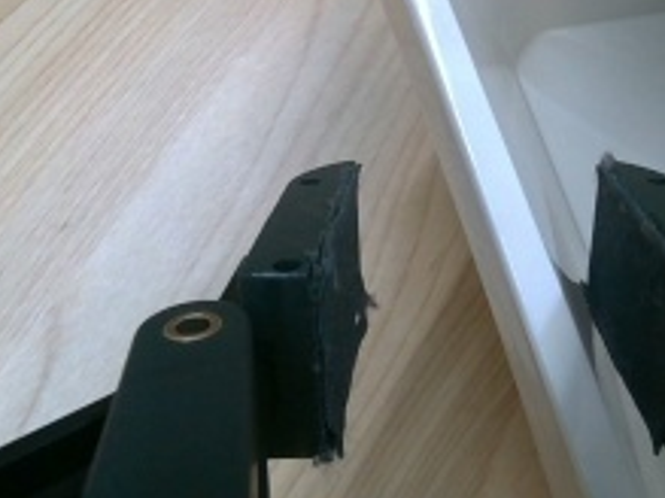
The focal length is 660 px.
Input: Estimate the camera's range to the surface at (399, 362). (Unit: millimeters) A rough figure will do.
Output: 142 mm
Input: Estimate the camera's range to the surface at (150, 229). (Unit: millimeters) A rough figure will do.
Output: 154 mm
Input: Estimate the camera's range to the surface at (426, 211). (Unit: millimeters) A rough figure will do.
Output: 154 mm
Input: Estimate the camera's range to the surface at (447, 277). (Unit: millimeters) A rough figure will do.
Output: 149 mm
